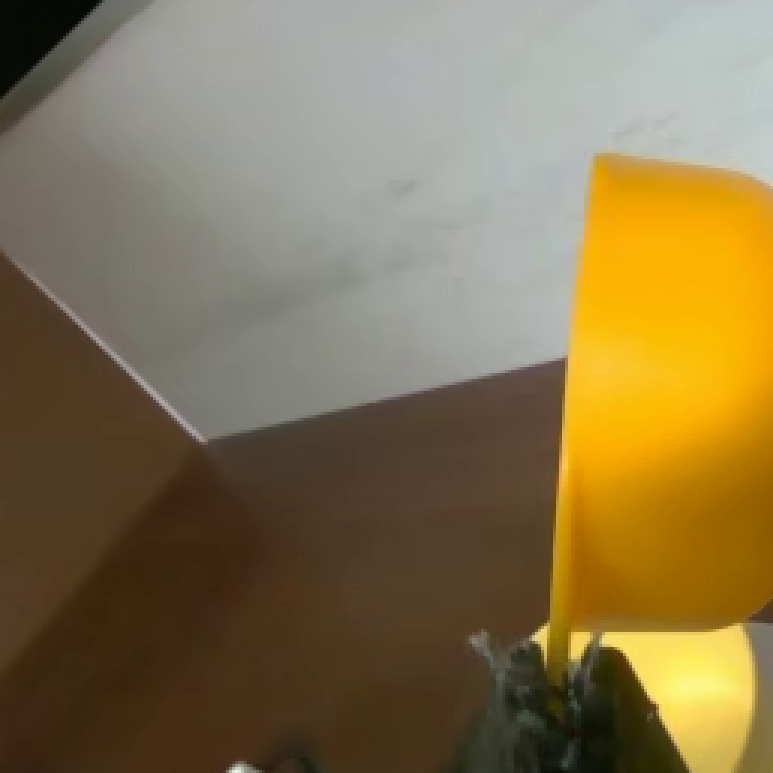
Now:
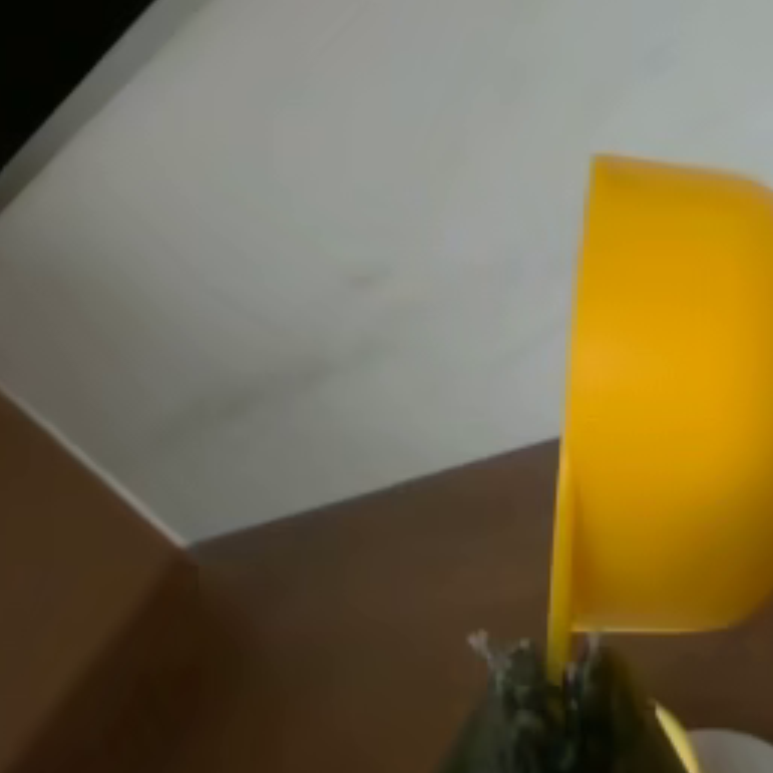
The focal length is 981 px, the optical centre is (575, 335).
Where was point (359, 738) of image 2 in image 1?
[389, 625]
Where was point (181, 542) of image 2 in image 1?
[201, 438]
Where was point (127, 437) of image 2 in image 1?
[150, 334]
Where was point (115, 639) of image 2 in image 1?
[133, 528]
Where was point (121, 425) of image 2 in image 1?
[145, 322]
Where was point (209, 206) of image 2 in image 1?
[252, 109]
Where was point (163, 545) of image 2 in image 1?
[184, 441]
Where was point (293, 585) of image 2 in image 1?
[315, 483]
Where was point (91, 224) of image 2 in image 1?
[130, 120]
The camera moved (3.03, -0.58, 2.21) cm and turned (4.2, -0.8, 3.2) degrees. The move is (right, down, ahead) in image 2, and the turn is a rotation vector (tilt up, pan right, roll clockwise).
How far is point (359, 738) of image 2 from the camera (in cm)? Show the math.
Match in image 1: (389, 625)
Lens distortion: small
With the camera's turn undone = (389, 625) rotated by (-4.2, 0.8, -3.2) degrees = (418, 714)
Parallax in x = 418 - 359 = 59 px
Pixels from centre = 418 - 575 = -157 px
Depth = (focal length * move right - pixels from centre * move ahead) / parallax = (981 * 3.03 - (-157) * 2.21) / 59 = (2972.43 - (-346.97)) / 59 = 3319.4 / 59 = 56.3 cm
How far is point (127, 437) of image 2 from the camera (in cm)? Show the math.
Match in image 1: (150, 334)
Lens distortion: small
With the camera's turn undone = (150, 334) rotated by (-4.2, 0.8, -3.2) degrees = (167, 429)
Parallax in x = 167 - 127 = 40 px
Pixels from centre = 167 - 575 = -408 px
Depth = (focal length * move right - pixels from centre * move ahead) / parallax = (981 * 3.03 - (-408) * 2.21) / 40 = (2972.43 - (-901.68)) / 40 = 3874.11 / 40 = 96.9 cm
